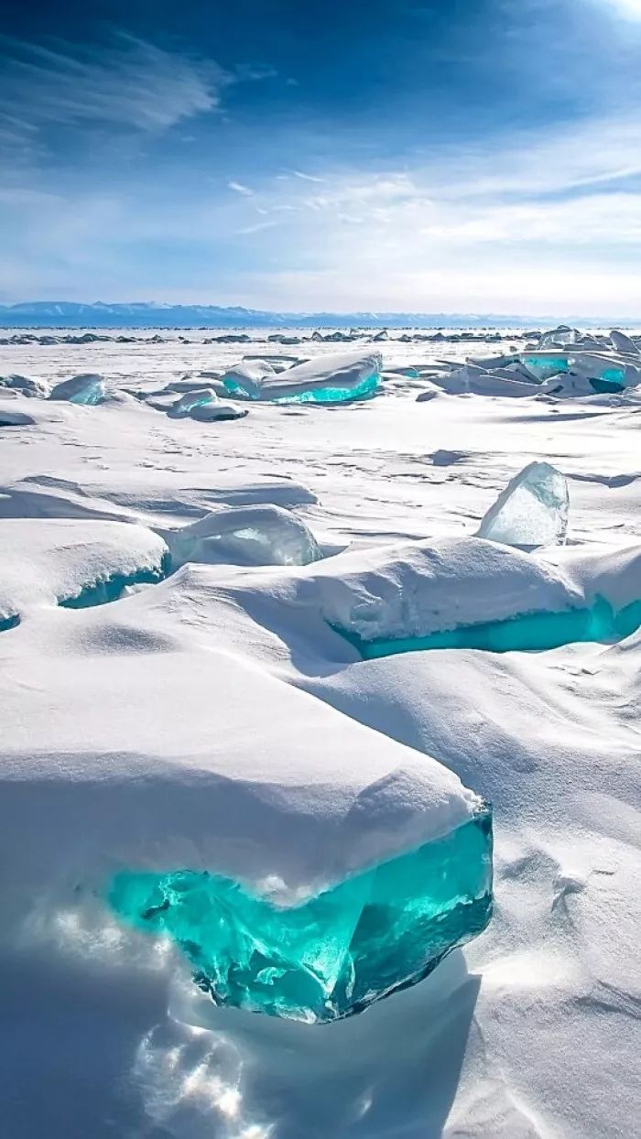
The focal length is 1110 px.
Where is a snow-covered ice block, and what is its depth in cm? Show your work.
Pixel: (436, 588)
Edges: (318, 594), (570, 581)
Apparent size = √((570 - 318)² + (594 - 581)²) = 252 px
Real size ≈ 97.6 cm
Depth = focal length · real size / apparent size = 1110 · 97.6 / 252 = 429.9 cm
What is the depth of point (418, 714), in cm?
354.1
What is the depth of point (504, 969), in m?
2.816
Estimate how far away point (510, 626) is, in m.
4.273
